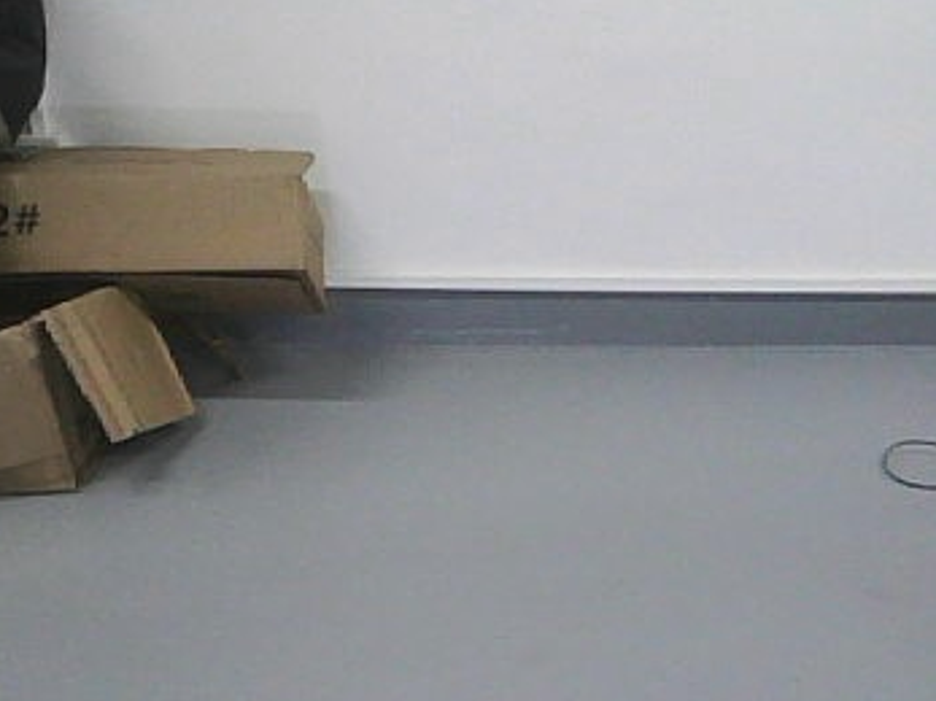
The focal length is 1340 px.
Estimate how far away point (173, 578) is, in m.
1.81
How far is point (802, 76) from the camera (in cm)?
223.1
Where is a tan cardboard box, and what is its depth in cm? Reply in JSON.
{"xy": [198, 230], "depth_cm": 205.5}
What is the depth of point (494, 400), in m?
2.29
